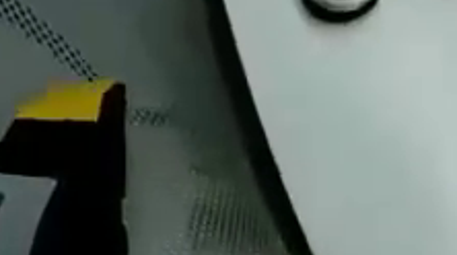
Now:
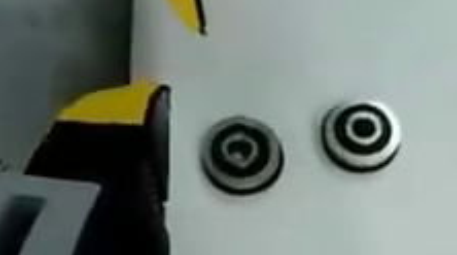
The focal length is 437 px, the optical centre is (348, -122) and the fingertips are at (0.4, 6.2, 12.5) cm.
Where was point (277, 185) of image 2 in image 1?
[376, 6]
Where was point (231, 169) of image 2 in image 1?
out of view
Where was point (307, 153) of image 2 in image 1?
out of view
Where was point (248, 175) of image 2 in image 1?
out of view
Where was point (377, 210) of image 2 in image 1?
out of view
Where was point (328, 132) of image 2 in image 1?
out of view
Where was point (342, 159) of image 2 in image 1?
out of view
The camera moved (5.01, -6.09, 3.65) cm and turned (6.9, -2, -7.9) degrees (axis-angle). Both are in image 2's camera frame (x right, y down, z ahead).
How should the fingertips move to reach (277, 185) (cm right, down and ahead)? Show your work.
Same point in image 1: (376, 6)
Lens distortion: too large to triangulate
Depth by eye ≈ 18.8 cm
Right of the camera ≈ -3.8 cm
Down from the camera ≈ 16.3 cm
From the fingertips = (right, down, depth) − fingertips = (-3.8, 16.3, 18.8) − (0.4, 6.2, 12.5) = (-4.2, 10.1, 6.3) cm
Would closing now pinch that exact spot? no
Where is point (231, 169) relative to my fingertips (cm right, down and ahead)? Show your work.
Same point in image 1: out of view, so can't triangulate
Depth by eye ≈ 17.8 cm
Right of the camera ≈ -5.9 cm
Down from the camera ≈ 14.6 cm
From the fingertips = (right, down, depth) − fingertips = (-5.9, 14.6, 17.8) − (0.4, 6.2, 12.5) = (-6.3, 8.4, 5.3) cm
Would closing now pinch that exact spot? no
